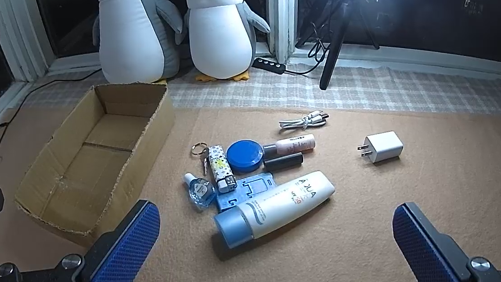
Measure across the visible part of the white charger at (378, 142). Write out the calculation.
Real size ≈ 3.9 cm
Endpoints: (376, 133), (384, 160)
Apparent size = √((384 - 376)² + (160 - 133)²) = 28 px
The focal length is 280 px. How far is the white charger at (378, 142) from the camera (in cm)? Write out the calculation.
Depth = focal length × real size / apparent size = 280 × 3.9 / 28 = 39.0 cm
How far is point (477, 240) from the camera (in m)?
0.266
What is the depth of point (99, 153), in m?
0.379
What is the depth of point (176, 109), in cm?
46.5
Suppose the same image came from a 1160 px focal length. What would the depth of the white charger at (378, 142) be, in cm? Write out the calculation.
Depth = focal length × real size / apparent size = 1160 × 3.9 / 28 = 161.6 cm
